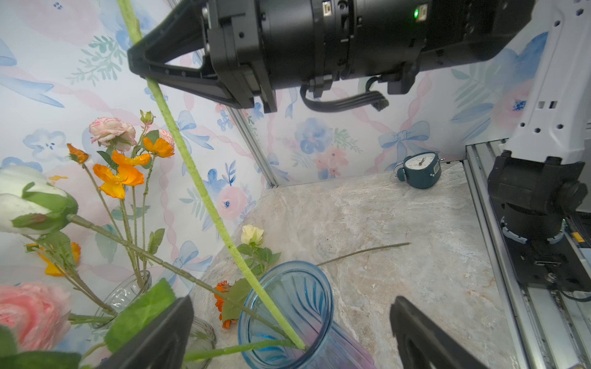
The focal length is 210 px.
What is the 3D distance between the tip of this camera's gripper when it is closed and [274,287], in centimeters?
15.9

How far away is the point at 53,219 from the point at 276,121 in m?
0.69

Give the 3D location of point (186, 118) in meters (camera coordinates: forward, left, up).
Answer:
(0.691, 0.349, 0.217)

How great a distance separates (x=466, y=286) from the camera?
1.098 feet

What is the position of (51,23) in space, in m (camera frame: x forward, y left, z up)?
(0.461, 0.535, 0.344)

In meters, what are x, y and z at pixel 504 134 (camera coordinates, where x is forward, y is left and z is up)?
(0.536, -0.554, 0.132)

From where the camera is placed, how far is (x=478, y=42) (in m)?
0.14

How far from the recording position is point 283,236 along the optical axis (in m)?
0.63

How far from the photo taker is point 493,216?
401mm

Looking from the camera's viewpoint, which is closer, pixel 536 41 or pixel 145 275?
pixel 145 275

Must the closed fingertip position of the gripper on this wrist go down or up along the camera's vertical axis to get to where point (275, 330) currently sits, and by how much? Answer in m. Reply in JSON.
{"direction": "down", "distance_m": 0.091}

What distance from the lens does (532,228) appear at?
329mm

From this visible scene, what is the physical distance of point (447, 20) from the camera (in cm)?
13.1

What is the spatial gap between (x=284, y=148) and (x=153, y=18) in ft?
1.83

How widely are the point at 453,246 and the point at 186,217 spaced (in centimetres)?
70.3

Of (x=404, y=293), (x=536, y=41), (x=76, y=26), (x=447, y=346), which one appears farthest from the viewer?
(x=76, y=26)

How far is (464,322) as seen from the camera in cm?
30.4

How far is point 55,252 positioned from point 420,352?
474 mm

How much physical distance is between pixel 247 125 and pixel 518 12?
0.81 meters

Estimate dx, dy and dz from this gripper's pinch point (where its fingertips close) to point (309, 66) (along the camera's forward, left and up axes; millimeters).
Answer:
(43, -12, 127)

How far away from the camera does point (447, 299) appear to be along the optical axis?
334 millimetres

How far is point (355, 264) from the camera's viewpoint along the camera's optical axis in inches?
17.81

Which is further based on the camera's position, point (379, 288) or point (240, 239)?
point (240, 239)

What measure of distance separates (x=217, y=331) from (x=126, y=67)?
2.257 ft

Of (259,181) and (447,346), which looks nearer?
(447,346)

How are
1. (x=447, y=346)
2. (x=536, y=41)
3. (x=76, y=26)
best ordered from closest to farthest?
(x=447, y=346) → (x=536, y=41) → (x=76, y=26)

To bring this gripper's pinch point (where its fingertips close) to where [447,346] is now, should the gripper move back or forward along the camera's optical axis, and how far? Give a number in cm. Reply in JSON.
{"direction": "back", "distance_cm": 3.0}
